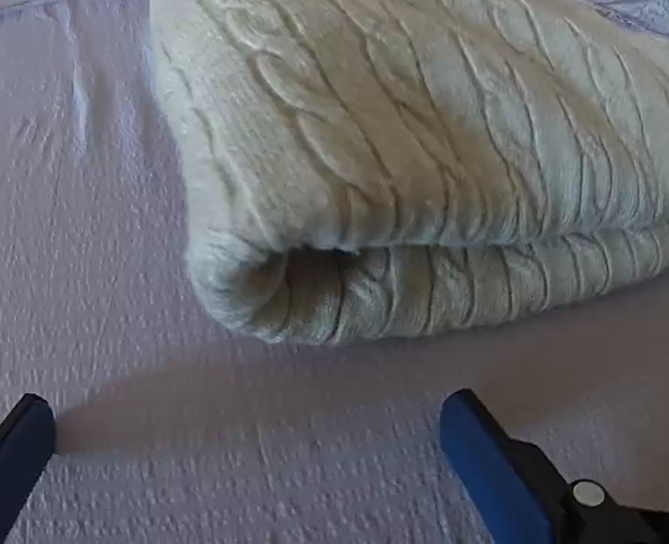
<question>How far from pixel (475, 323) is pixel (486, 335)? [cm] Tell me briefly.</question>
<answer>Somewhere around 1.0 centimetres.</answer>
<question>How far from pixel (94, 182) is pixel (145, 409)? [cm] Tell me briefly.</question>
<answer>Somewhere around 8.4 centimetres.</answer>
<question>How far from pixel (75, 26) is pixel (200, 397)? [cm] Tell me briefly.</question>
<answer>Somewhere around 22.6 centimetres.</answer>
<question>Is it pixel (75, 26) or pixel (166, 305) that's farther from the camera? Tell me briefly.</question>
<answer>The more distant is pixel (75, 26).</answer>
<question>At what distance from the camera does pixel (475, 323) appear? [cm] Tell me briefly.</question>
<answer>The depth is 12.6 centimetres.</answer>
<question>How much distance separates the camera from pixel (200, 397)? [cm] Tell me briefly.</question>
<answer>Pixel (200, 397) sits about 10.9 centimetres away.</answer>
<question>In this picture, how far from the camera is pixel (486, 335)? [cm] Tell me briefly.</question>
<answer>13.3 centimetres.</answer>
